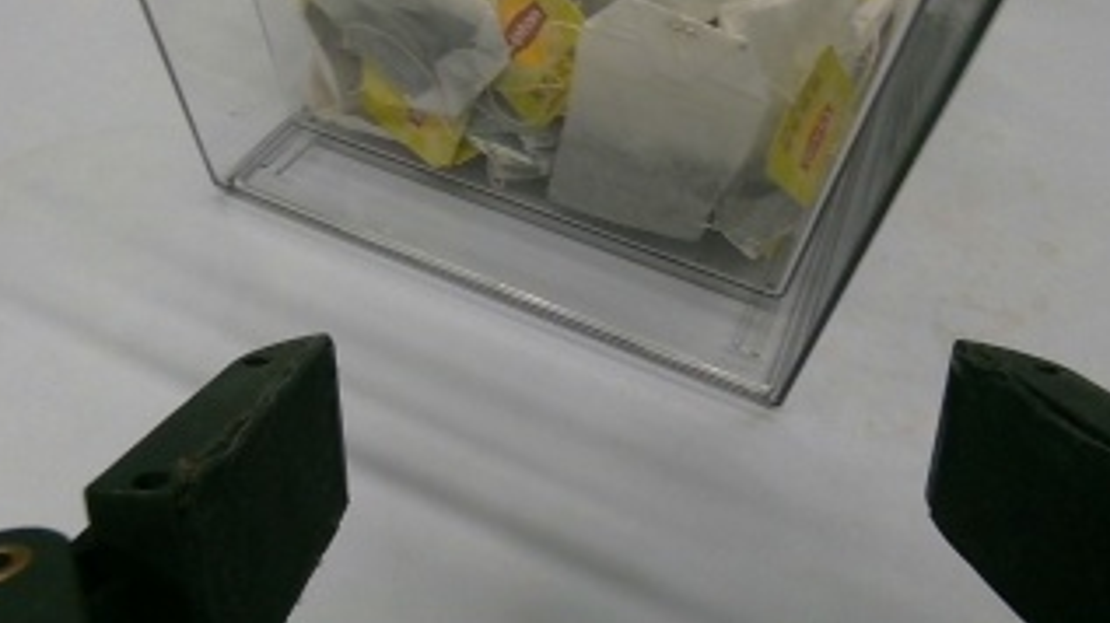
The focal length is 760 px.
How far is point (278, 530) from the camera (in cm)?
8.1
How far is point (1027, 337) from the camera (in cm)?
18.9
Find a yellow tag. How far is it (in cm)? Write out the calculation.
Position in the image: (807, 138)
Edge pixels: (785, 187), (842, 71)
Size in pixels = sqrt((842 - 785)**2 + (187 - 71)**2) = 129 px
Actual size ~ 2.5 cm
Distance from the camera = focal length * actual size / size in pixels = 760 * 2.5 / 129 = 14.7 cm
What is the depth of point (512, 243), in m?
0.195
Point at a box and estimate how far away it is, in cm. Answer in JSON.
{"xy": [642, 180], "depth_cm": 17.0}
